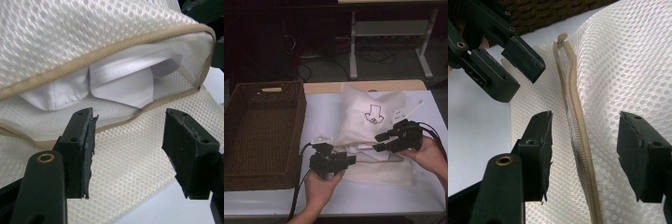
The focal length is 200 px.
Camera distance of the point at (561, 96)? Write numbers in words.
Two hundred forty-six millimetres
Give me the difference in range between the point at (491, 9) and the point at (465, 65), the first being farther. Write numbers in words.
Forty-five millimetres
Estimate the camera's range to the point at (612, 109). Write numbers in words.
One hundred sixty-four millimetres
Which is closer to where the photo was taken from, the point at (648, 145) or the point at (454, 169)?
The point at (648, 145)
i need the depth for the point at (472, 40)
Write numbers in words.
One hundred ninety-seven millimetres
How far is the point at (465, 65) away from the point at (454, 169)? Write numbers in words.
One hundred forty-two millimetres
how far between the point at (648, 145) and the point at (612, 109)
Write numbers in words.
Ninety-four millimetres
